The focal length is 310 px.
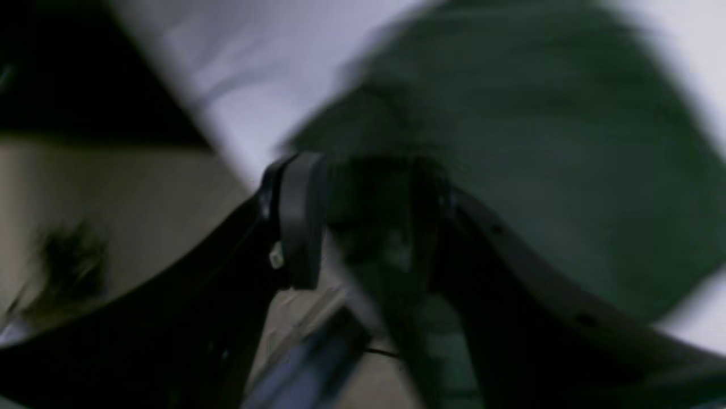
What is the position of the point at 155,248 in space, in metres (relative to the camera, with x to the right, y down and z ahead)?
(-1.068, 0.223, 1.589)

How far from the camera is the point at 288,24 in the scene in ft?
0.71

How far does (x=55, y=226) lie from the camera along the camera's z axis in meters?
1.88

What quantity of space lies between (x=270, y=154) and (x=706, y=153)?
0.25 m

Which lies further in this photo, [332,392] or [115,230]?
[115,230]

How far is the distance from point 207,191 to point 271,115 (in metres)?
1.34

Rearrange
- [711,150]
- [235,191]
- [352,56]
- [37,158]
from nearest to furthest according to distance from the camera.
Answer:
1. [711,150]
2. [352,56]
3. [235,191]
4. [37,158]

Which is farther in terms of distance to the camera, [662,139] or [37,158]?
[37,158]

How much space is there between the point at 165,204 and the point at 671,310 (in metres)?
1.78

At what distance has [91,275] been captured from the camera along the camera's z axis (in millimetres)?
1802

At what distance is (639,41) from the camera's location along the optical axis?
0.15m

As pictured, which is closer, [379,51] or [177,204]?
[379,51]

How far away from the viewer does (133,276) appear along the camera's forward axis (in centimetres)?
167.9

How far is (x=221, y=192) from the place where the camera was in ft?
4.55

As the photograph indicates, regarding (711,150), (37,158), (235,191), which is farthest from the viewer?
(37,158)

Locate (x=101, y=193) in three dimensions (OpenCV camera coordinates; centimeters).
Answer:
(-143.8, -6.3, 168.9)

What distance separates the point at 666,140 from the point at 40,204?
9.161ft

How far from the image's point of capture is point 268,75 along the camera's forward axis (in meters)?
0.23

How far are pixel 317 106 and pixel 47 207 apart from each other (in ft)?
8.34

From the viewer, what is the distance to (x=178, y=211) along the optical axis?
1.50 m

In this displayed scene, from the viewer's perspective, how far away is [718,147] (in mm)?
138

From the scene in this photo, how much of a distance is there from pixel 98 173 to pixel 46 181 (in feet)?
1.73

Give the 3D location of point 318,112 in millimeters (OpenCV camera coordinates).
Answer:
(-31, -64, 215)
